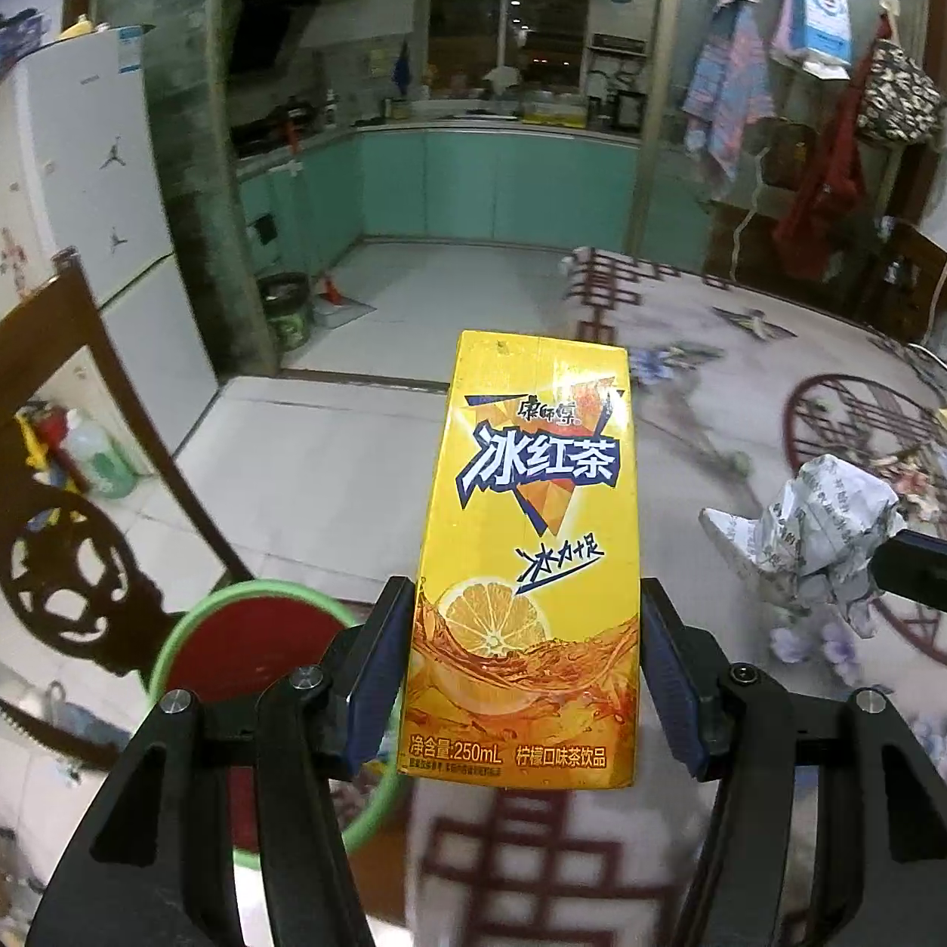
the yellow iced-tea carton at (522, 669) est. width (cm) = 5
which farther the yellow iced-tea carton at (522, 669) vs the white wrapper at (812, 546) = white wrapper
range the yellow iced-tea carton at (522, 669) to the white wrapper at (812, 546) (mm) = 101
